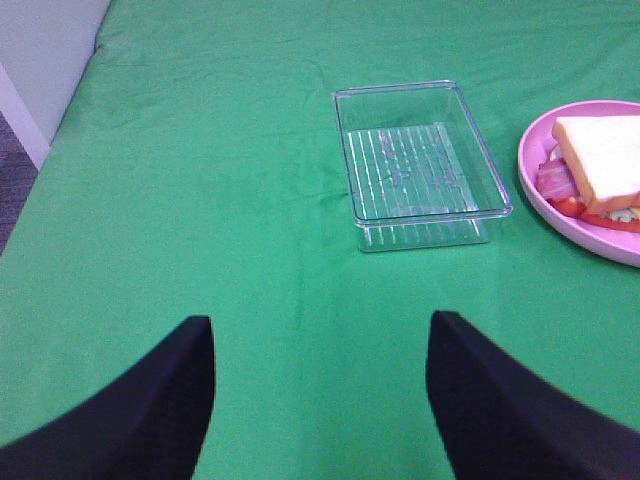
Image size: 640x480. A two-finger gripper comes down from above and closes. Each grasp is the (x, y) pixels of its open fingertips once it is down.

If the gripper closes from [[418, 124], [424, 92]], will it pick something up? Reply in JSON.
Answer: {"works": true}

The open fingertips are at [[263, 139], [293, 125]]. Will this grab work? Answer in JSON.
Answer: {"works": false, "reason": "misses"}

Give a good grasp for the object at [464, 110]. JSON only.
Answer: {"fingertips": [[443, 159], [512, 186]]}

